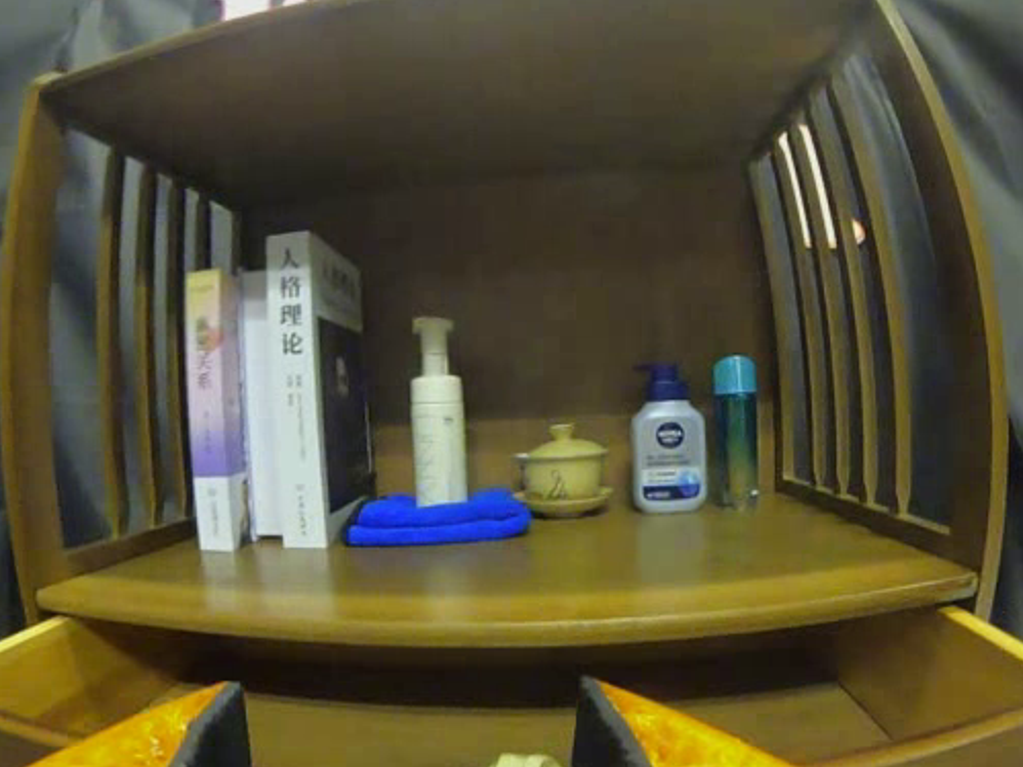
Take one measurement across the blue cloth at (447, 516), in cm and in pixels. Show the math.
Real size ≈ 13.2 cm
Endpoints: (350, 523), (528, 512)
Size in the image = √((528 − 350)² + (523 − 512)²) = 178 px
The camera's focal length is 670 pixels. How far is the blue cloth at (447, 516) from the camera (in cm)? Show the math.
Distance from the camera = focal length × real size ÷ size in the image = 670 × 13.2 ÷ 178 = 49.7 cm
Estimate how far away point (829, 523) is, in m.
0.421
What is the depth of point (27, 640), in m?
0.312
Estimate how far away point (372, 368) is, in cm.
66.3
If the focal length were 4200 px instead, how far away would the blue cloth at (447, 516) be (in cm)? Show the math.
Distance from the camera = focal length × real size ÷ size in the image = 4200 × 13.2 ÷ 178 = 311.5 cm
